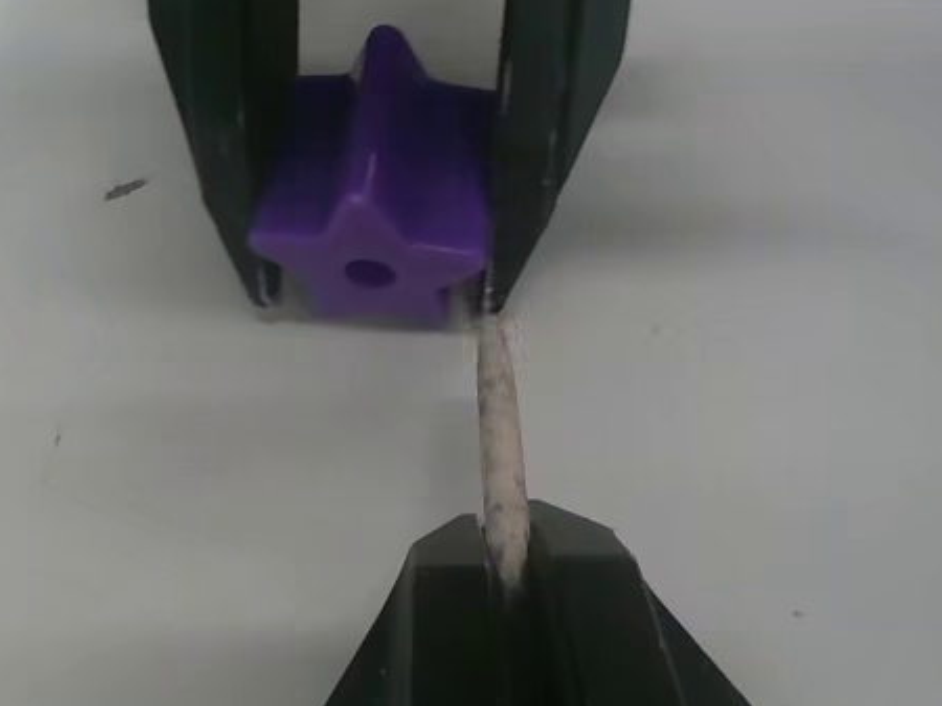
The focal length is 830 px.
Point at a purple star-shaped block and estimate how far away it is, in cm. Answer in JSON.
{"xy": [371, 212], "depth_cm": 10.7}
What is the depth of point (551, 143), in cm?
10.6
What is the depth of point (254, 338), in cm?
13.0
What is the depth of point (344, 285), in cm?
12.2
